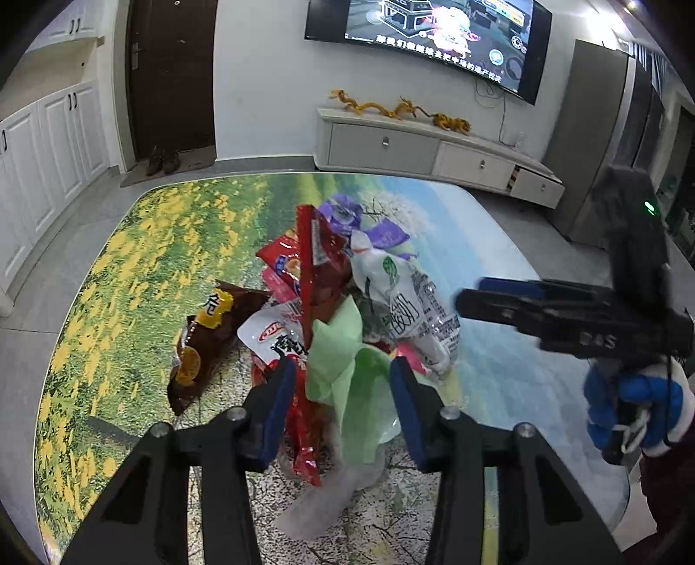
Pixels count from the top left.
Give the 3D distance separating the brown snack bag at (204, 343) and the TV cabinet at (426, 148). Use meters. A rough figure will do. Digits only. 1.42
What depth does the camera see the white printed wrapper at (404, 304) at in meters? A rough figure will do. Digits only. 0.17
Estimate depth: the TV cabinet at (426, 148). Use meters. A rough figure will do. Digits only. 1.21
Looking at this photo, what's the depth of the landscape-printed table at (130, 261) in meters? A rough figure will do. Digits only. 0.23
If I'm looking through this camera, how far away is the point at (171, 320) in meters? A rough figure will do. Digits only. 0.19
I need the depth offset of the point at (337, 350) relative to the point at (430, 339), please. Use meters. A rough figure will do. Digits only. -0.06
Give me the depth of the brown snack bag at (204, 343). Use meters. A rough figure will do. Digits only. 0.15
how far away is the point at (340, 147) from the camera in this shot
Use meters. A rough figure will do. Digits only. 1.16
